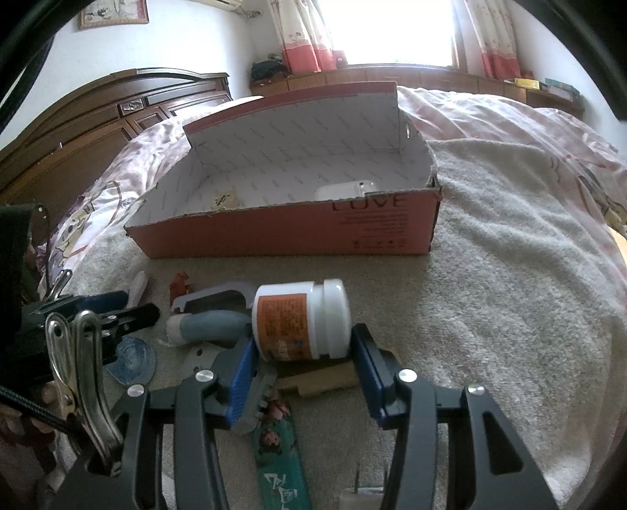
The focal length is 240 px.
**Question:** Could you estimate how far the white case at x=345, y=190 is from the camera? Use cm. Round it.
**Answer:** Close to 17 cm.

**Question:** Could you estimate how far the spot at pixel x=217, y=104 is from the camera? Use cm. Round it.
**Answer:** Close to 141 cm.

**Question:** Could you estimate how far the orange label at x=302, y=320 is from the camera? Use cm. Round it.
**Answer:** Close to 10 cm.

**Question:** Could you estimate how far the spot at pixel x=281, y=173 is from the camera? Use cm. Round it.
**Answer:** Close to 27 cm.

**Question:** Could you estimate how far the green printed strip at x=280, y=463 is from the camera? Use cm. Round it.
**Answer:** Close to 8 cm.

